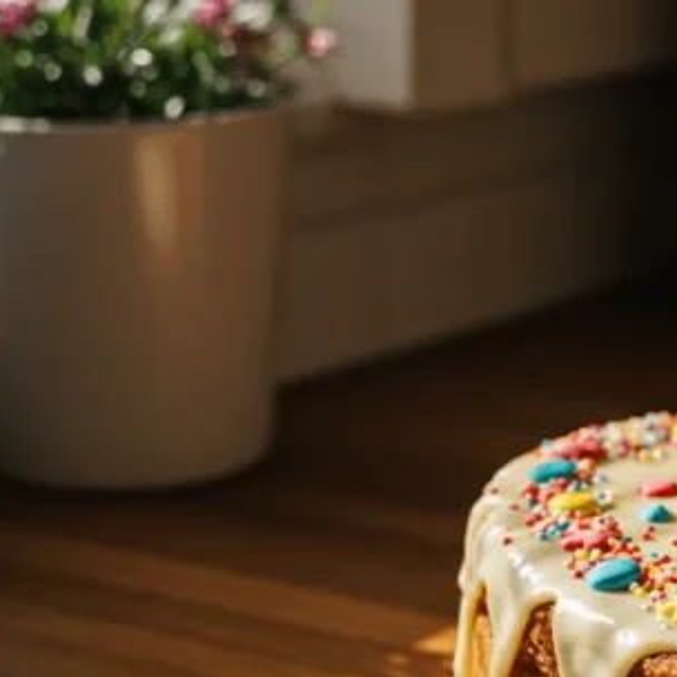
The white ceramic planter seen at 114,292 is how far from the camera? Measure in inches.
Measured from the camera, the white ceramic planter seen at 114,292 is 44.7 inches away.

